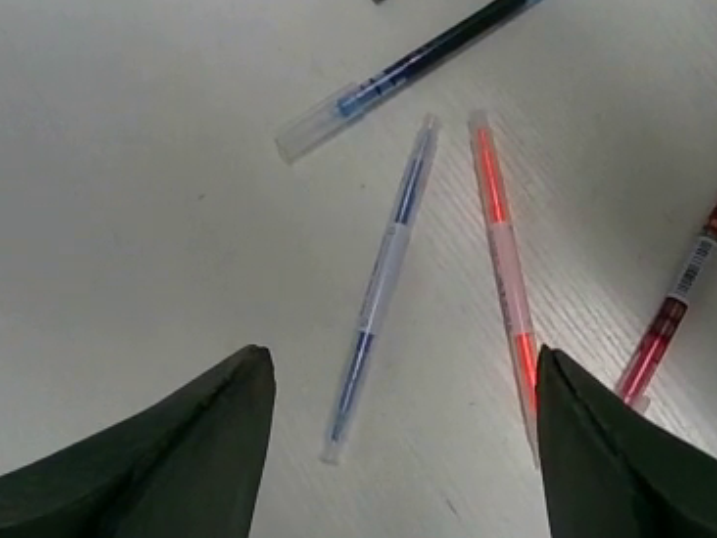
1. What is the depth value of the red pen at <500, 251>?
approximately 31.3 centimetres
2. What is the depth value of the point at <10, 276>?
approximately 35.3 centimetres
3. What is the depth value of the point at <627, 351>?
approximately 30.2 centimetres
